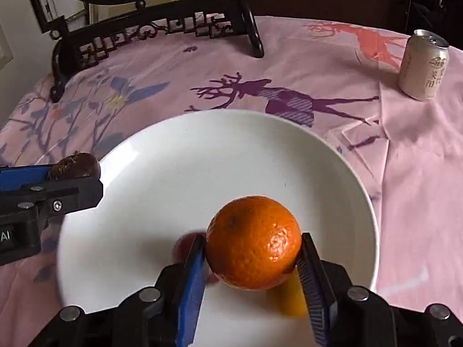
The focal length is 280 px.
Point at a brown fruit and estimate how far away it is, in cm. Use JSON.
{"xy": [75, 165], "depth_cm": 16.2}
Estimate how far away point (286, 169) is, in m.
0.26
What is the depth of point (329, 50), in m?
0.43
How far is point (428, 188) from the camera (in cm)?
24.1
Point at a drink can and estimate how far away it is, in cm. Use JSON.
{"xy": [425, 65], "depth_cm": 29.8}
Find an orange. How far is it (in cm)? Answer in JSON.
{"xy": [254, 243], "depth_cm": 10.2}
